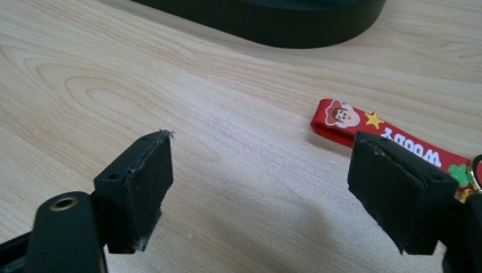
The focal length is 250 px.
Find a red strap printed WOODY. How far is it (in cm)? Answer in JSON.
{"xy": [339, 121], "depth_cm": 12.7}
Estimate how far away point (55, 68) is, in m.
0.18
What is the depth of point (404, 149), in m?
0.08
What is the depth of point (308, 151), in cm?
13.5
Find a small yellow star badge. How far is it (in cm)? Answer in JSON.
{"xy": [374, 120], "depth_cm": 12.8}
